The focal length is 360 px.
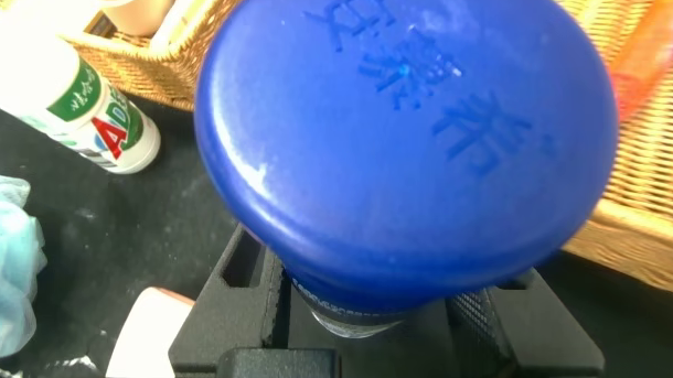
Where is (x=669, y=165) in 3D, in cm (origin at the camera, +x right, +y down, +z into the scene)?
(20.5, -1.4, 21.9)

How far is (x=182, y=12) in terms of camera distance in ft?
1.004

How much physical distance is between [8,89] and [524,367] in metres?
0.259

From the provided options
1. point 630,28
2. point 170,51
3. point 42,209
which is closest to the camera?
point 170,51

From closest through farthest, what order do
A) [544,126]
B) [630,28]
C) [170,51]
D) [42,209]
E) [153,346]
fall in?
[544,126] < [153,346] < [170,51] < [630,28] < [42,209]

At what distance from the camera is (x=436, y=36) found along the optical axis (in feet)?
0.202

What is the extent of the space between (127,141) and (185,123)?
0.161 ft

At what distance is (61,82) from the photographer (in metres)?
0.199

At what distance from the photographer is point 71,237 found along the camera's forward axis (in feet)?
0.868

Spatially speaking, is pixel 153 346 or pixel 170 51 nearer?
pixel 153 346

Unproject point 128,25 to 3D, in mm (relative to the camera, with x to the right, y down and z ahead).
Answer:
(-177, -139, 303)

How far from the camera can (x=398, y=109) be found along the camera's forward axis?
0.189ft

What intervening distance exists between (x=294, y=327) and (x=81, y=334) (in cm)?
14.7

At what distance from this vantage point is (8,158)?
29.9 centimetres

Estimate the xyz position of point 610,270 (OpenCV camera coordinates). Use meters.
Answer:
(0.159, 0.048, 0.206)

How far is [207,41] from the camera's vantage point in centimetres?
25.6

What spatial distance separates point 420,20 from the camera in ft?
0.208

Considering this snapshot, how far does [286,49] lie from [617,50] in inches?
11.24

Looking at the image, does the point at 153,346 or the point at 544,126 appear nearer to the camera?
the point at 544,126

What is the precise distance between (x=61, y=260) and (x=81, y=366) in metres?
0.078

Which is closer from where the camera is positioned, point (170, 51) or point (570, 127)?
point (570, 127)

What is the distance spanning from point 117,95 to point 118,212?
0.285 ft

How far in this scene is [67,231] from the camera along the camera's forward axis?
267 millimetres
